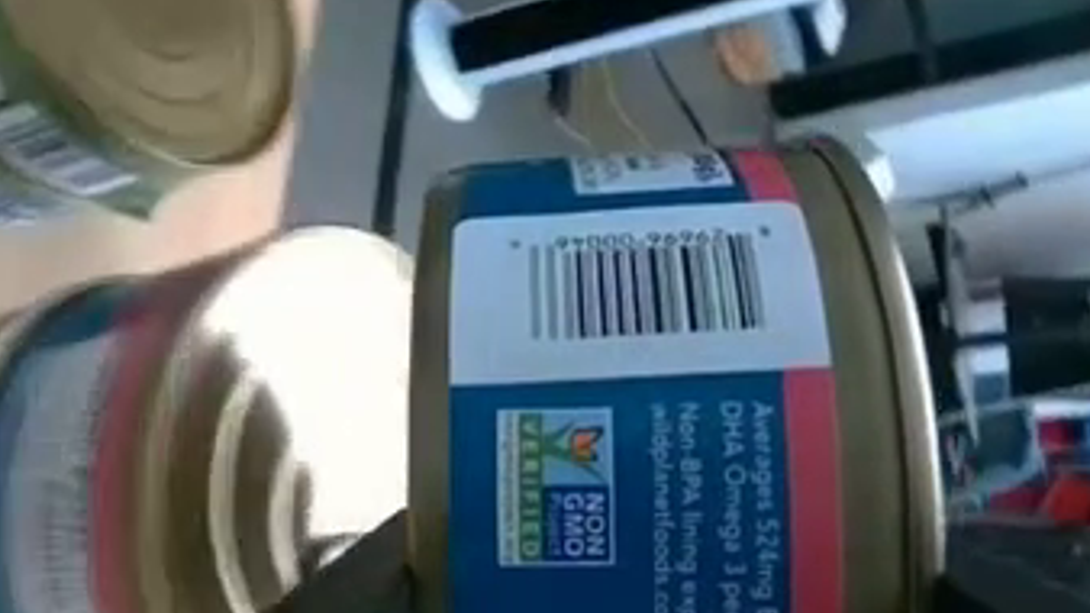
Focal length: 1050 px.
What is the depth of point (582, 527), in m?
0.087
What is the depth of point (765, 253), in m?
0.094
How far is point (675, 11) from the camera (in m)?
2.238
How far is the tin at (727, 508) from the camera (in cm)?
8.9
